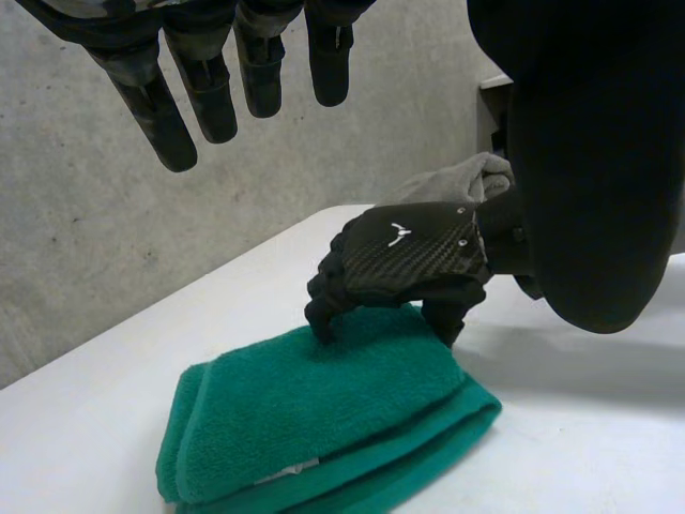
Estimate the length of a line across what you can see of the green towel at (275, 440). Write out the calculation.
Actual size ~ 22.4 cm
Edge pixels: (157, 477), (470, 379)
Apparent size = sqrt((470 - 157)**2 + (477 - 379)**2) = 328 px
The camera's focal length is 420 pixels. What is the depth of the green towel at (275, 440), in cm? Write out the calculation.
Distance from the camera = focal length * actual size / apparent size = 420 * 22.4 / 328 = 28.7 cm
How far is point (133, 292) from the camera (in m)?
0.667
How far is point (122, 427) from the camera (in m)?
0.390
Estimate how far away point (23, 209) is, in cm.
55.1
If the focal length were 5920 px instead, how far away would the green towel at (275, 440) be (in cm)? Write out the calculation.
Distance from the camera = focal length * actual size / apparent size = 5920 * 22.4 / 328 = 404.3 cm
